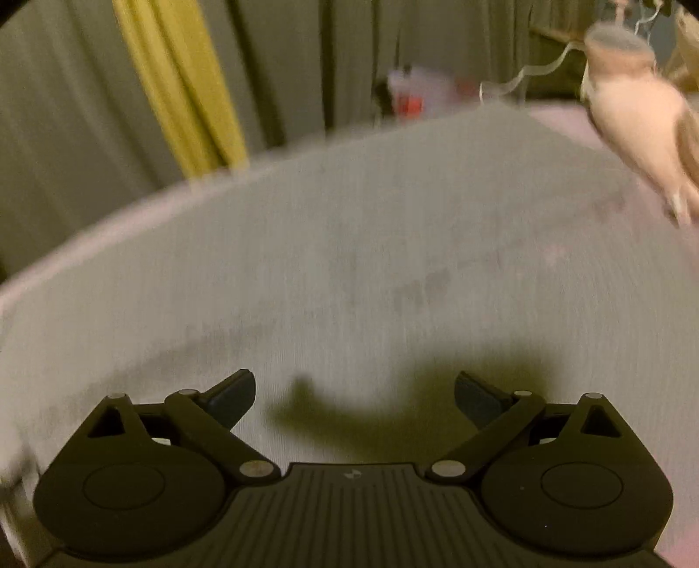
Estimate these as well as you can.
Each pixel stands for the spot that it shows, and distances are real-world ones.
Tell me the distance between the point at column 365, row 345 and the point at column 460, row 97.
~34.2 inches
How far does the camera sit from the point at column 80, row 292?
~12.3 inches
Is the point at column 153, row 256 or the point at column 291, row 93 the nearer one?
the point at column 153, row 256
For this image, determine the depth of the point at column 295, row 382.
~8.2 inches
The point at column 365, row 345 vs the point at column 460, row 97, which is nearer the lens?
the point at column 365, row 345
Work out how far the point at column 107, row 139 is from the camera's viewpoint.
~27.9 inches
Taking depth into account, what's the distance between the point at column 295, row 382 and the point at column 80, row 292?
~13.4 inches
